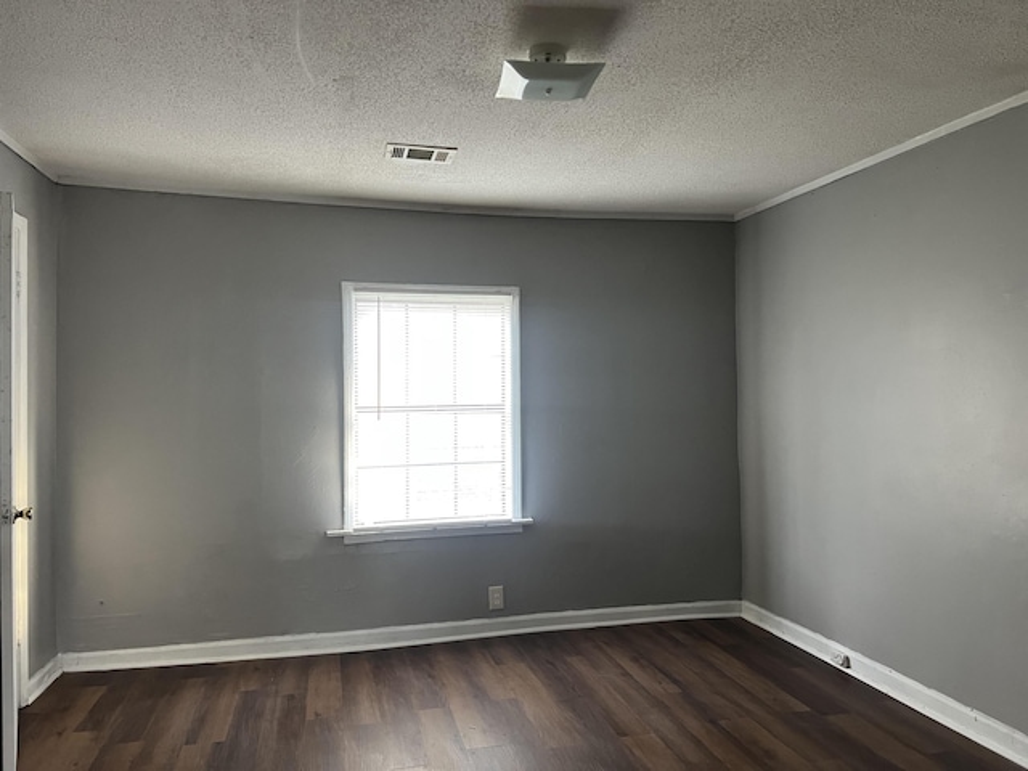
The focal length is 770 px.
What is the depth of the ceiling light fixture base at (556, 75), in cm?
232.6
